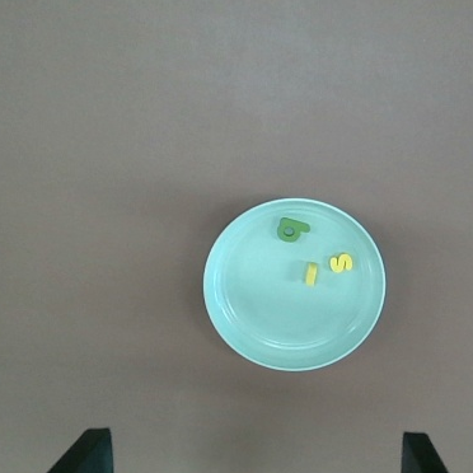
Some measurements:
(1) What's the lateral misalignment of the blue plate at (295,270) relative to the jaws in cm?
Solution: right by 1.6 centimeters
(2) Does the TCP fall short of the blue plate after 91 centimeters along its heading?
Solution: no
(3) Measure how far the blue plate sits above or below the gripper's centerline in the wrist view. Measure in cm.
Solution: up by 0.9 centimeters
